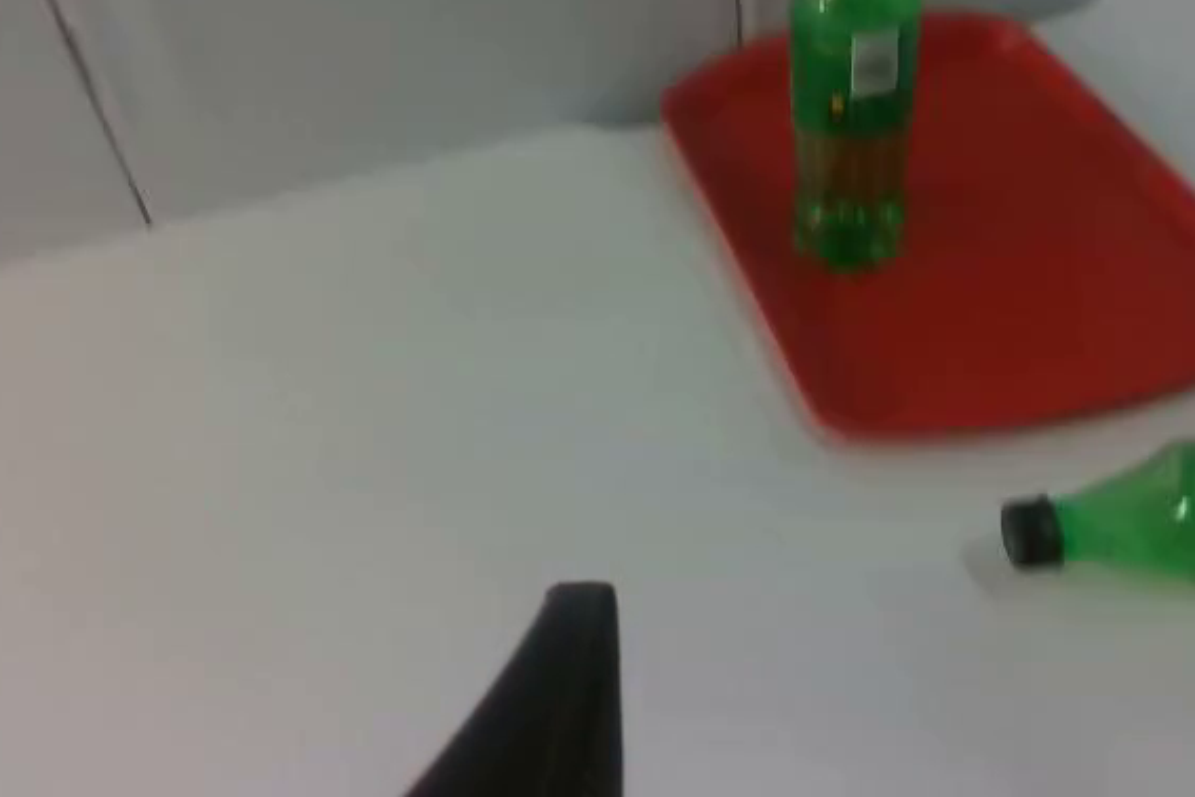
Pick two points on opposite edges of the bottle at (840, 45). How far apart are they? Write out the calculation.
Actual size ≈ 6.1 cm
Endpoints: (791, 45), (917, 45)
Size in the image = 917 - 791 = 126 px
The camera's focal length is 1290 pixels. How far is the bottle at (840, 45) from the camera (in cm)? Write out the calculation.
Distance = focal length × actual size / size in the image = 1290 × 6.1 / 126 = 62.5 cm
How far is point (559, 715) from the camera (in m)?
0.090
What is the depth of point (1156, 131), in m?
0.795
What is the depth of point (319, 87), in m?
0.781
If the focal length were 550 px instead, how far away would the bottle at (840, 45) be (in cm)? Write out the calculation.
Distance = focal length × actual size / size in the image = 550 × 6.1 / 126 = 26.6 cm
